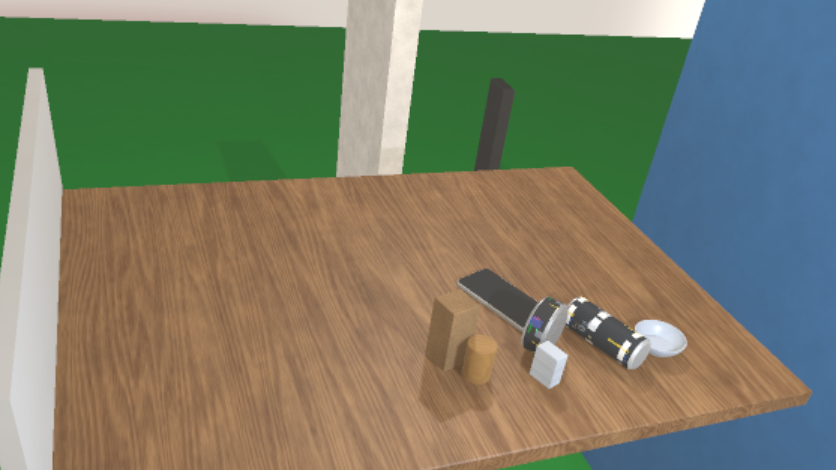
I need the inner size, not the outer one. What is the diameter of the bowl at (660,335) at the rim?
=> 0.077 meters.
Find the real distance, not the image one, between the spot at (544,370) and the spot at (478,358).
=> 0.102 meters.
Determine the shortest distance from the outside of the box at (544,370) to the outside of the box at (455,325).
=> 0.089 meters.
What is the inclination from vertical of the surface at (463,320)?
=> 1°.
